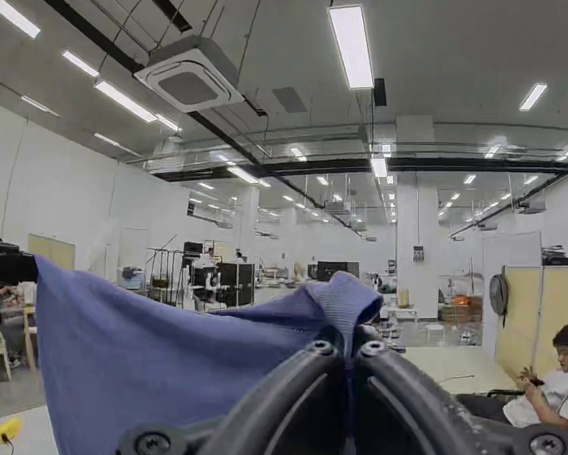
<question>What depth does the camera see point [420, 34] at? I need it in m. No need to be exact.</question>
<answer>Point [420, 34] sits 3.7 meters from the camera.</answer>
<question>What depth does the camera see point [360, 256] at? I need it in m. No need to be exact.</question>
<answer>Point [360, 256] sits 7.2 meters from the camera.</answer>
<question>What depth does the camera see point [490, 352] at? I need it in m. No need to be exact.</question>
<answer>Point [490, 352] sits 2.5 meters from the camera.</answer>
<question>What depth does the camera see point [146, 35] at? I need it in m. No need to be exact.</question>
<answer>Point [146, 35] sits 4.4 meters from the camera.</answer>
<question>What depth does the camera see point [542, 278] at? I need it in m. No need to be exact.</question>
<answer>Point [542, 278] sits 1.6 meters from the camera.</answer>
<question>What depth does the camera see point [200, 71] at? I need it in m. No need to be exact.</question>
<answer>Point [200, 71] sits 2.7 meters from the camera.</answer>
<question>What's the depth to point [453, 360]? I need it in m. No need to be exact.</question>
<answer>Point [453, 360] has a depth from the camera of 2.1 meters.</answer>
